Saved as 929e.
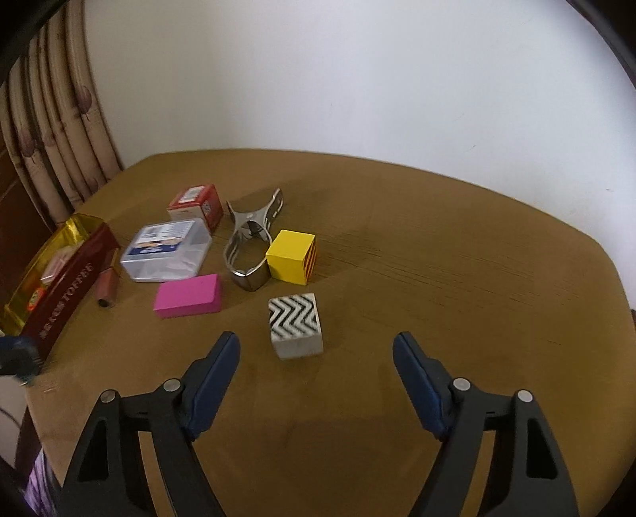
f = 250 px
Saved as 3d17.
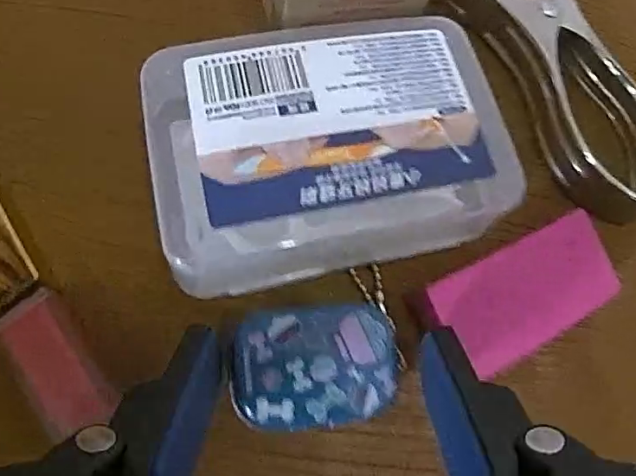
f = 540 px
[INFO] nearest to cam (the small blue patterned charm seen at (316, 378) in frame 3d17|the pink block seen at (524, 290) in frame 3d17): the small blue patterned charm
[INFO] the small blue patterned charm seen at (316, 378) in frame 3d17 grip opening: 0.038 meters
